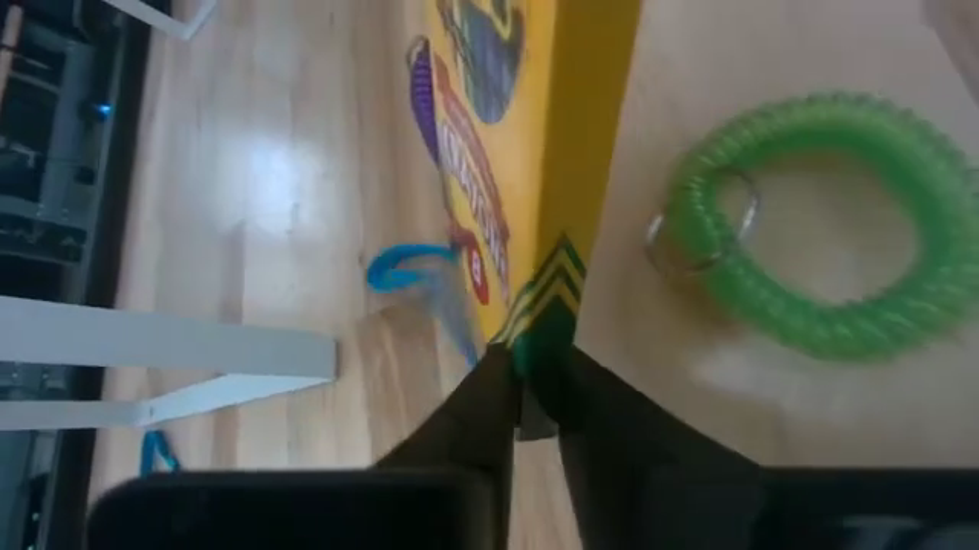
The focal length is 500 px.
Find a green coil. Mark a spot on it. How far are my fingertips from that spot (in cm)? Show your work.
Where the fingertips would meet: at (538, 366), depth ≈ 11.0 cm
Green coil: at (854, 124), depth ≈ 9.0 cm
Ahead = object depth - fingertip depth = 9.0 - 11.0 = -2.0 cm
Right of the fingertips ≈ 5.6 cm
Down from the fingertips ≈ -4.8 cm
Straight-line distance = sqrt(ahead^2 + right^2 + down^2) = sqrt((-2.0)^2 + 5.6^2 + (-4.8)^2) = 7.6 cm
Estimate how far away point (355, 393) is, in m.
0.172
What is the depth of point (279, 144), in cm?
24.8
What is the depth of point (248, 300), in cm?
23.8
